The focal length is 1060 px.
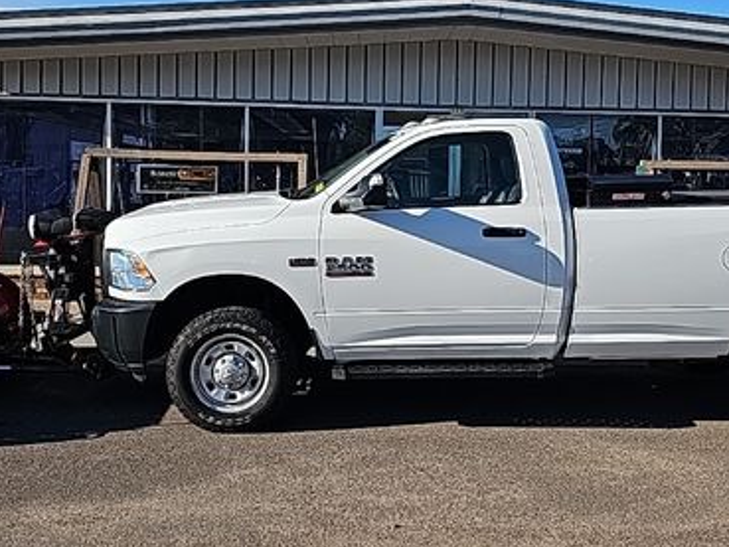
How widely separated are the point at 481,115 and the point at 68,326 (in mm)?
3380

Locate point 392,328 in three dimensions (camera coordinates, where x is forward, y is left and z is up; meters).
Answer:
(6.69, -0.17, -0.34)

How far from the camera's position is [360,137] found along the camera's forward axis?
14.8 meters

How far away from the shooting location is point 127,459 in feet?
20.3

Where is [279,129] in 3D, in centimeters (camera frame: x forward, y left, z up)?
(1468, 118, 200)

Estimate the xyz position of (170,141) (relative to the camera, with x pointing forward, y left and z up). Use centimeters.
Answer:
(1458, 265, 182)

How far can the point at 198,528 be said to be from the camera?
199 inches

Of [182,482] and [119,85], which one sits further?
[119,85]

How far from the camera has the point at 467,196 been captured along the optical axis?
6.69m

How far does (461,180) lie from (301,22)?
7085 mm

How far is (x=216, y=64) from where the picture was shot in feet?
47.2

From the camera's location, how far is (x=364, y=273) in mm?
6610

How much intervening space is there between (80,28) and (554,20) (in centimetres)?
590

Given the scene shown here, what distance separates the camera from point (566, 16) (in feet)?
43.5

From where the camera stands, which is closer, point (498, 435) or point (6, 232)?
point (498, 435)

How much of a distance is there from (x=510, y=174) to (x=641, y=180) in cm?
106

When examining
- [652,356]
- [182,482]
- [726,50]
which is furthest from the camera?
[726,50]

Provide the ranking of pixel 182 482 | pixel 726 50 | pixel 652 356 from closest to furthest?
pixel 182 482
pixel 652 356
pixel 726 50

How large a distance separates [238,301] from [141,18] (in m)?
7.25

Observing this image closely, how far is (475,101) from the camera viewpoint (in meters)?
14.7

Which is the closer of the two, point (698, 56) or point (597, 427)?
point (597, 427)

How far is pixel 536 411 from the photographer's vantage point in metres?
7.30

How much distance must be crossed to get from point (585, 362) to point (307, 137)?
8.55 m
